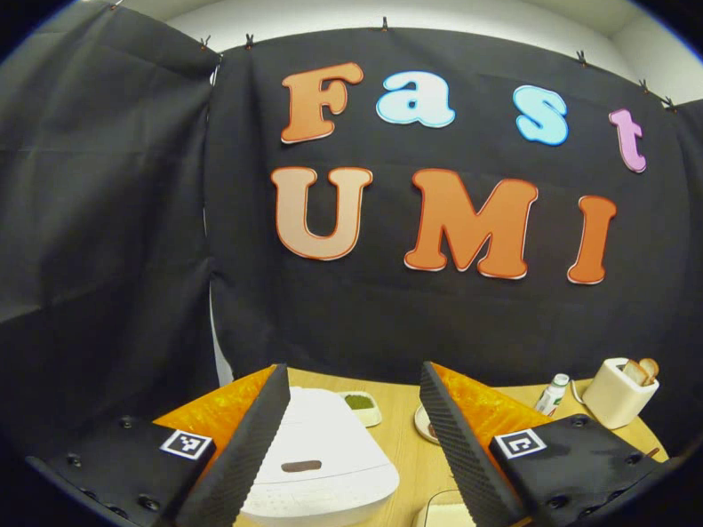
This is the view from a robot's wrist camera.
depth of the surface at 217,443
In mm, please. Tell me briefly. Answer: It's about 72 mm away.
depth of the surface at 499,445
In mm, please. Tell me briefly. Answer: It's about 63 mm away.
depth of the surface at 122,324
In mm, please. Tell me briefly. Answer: It's about 566 mm away.
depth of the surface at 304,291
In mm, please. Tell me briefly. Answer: It's about 878 mm away.
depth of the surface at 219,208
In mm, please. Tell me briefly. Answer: It's about 925 mm away.
